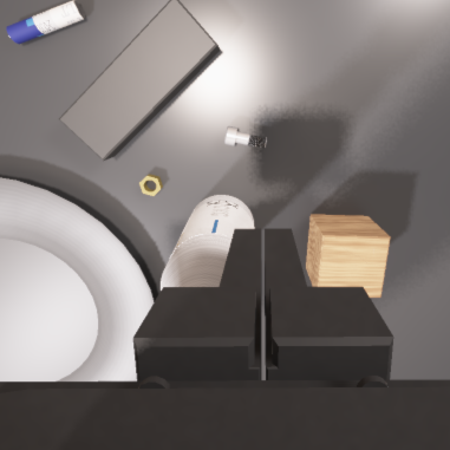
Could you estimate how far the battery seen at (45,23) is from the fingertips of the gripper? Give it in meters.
around 0.191 meters
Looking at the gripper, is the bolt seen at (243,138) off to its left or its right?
left
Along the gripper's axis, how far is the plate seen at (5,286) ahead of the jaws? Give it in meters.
around 0.100 meters
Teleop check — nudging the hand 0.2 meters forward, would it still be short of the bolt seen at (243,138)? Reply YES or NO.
NO
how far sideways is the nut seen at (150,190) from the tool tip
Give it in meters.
0.078 meters to the left
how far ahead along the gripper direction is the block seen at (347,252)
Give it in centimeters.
around 7.1 centimeters
